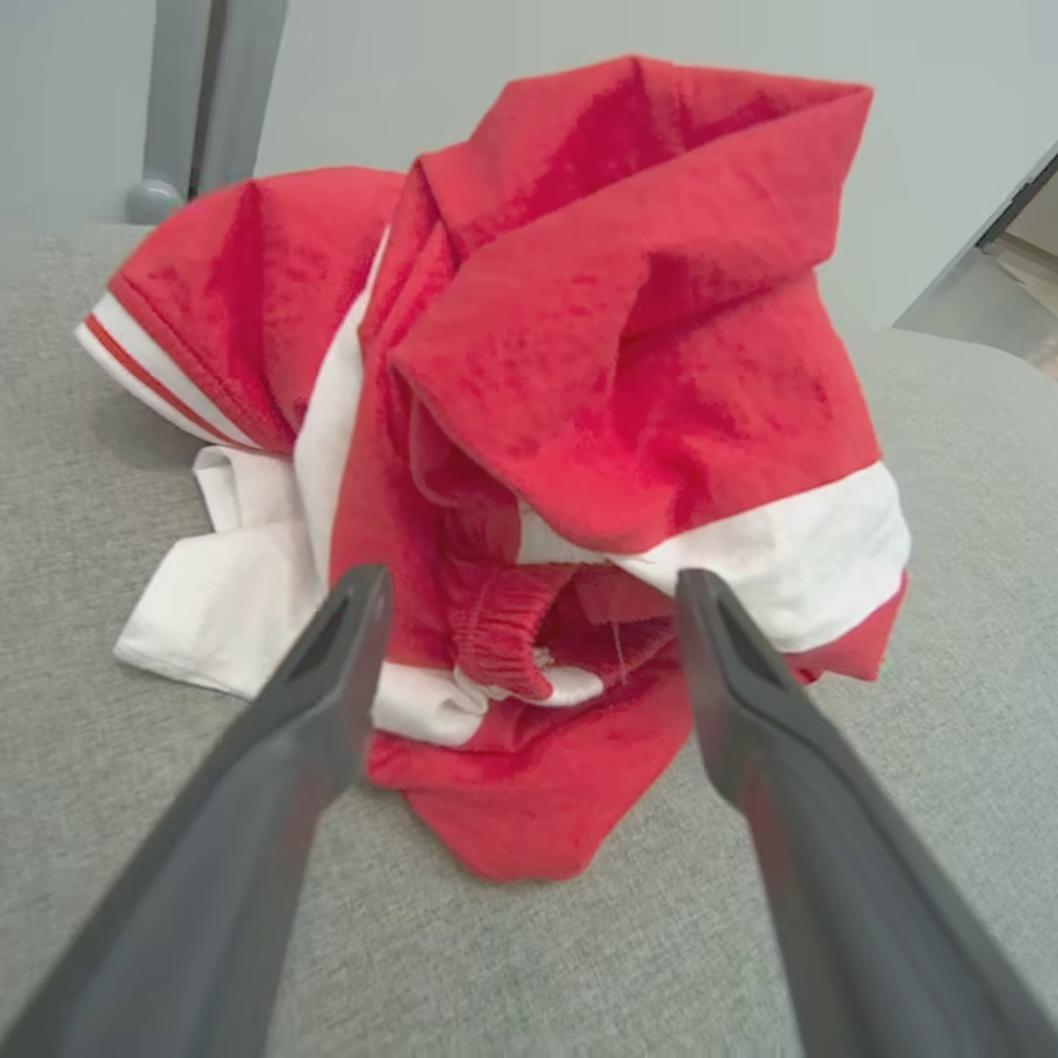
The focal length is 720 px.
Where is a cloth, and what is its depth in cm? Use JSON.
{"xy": [500, 357], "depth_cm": 12.6}
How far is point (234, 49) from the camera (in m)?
0.48
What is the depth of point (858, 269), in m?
0.95
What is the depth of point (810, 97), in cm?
14.9
